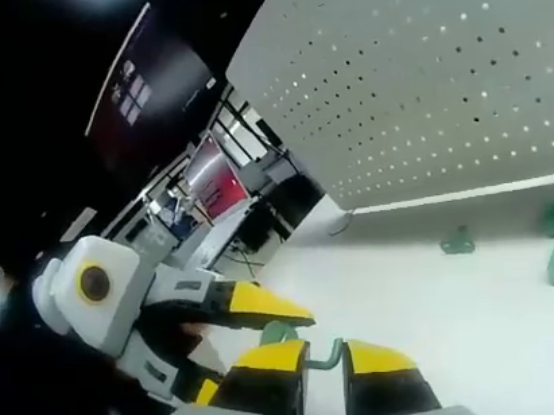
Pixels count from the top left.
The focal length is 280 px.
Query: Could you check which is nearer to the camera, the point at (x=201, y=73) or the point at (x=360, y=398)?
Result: point at (x=360, y=398)
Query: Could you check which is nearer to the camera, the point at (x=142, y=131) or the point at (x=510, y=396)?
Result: point at (x=510, y=396)
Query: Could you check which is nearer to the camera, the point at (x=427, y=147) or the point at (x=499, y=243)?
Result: point at (x=499, y=243)
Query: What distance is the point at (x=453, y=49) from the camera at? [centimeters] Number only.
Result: 20.2
